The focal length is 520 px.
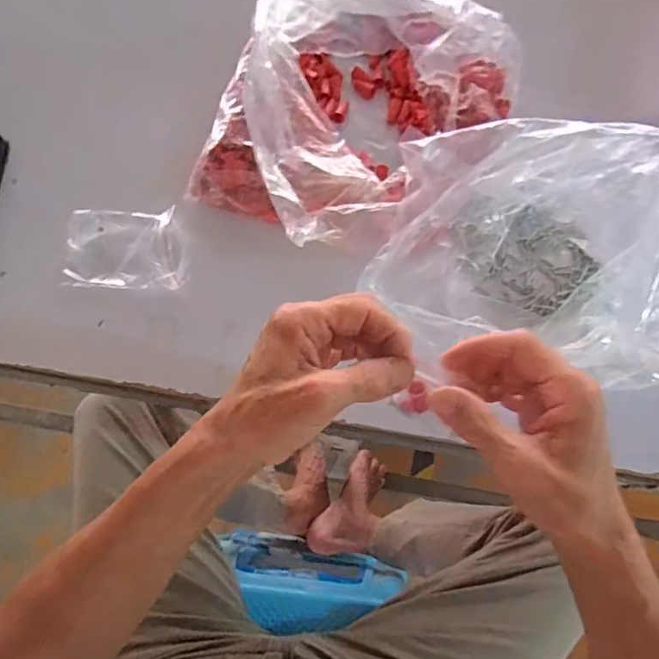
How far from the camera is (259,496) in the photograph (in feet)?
2.679

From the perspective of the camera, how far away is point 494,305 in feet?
1.560

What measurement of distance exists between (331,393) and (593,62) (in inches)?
29.58

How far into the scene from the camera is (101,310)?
1.587ft

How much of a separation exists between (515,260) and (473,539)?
15.40 inches

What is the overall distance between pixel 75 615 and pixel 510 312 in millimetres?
408

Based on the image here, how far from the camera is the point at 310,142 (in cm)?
51.8

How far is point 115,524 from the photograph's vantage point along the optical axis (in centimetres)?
29.2

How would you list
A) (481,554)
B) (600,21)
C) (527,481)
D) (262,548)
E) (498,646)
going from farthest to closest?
(262,548), (600,21), (481,554), (498,646), (527,481)

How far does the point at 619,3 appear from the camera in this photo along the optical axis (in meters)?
0.792

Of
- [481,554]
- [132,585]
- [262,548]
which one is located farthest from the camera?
[262,548]

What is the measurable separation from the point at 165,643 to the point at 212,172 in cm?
44.9

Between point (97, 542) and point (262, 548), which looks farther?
point (262, 548)

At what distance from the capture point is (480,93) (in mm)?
534

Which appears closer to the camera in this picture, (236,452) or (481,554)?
(236,452)

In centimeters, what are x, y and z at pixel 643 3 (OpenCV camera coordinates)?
(41.6, -41.7, 77.8)

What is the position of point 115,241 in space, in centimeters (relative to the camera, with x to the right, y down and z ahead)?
(-20.3, -7.6, 51.5)

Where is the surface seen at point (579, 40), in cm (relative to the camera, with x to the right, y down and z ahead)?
(35.0, -38.9, 81.4)

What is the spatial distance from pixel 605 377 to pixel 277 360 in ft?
1.014

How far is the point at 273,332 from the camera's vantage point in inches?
11.59

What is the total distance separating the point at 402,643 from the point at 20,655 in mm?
354

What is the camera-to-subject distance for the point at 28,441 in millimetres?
1224

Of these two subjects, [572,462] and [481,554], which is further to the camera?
[481,554]
